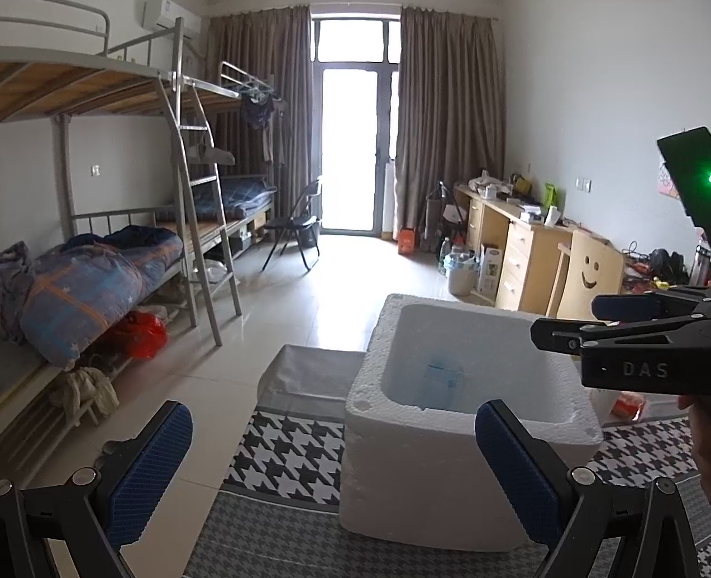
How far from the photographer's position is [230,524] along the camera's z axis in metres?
0.244

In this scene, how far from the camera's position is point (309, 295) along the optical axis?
2.445 m

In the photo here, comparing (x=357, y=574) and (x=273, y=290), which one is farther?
(x=273, y=290)

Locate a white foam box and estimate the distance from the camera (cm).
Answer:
[442,472], 19.1 cm

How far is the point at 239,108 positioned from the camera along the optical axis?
8.559 feet

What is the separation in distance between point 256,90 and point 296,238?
1474 mm

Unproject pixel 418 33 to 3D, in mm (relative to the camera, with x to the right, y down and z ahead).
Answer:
(721, -2725, 2894)

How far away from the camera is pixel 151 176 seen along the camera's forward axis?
2685mm

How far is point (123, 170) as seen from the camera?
2.245 m

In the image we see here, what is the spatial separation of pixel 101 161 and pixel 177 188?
3.756ft

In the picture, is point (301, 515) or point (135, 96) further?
point (135, 96)

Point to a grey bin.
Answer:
(308, 377)

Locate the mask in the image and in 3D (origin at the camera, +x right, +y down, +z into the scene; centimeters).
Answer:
[435,377], at (8.0, 8.6, 32.5)

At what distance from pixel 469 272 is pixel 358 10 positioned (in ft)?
9.969

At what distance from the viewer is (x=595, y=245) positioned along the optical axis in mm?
1041

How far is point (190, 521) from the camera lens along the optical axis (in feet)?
2.719

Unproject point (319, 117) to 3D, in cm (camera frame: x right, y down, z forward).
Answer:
(-36.8, -186.6, 339.1)

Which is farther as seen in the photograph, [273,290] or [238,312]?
[273,290]

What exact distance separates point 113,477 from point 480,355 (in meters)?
0.325

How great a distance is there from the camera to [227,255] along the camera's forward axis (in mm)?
1966
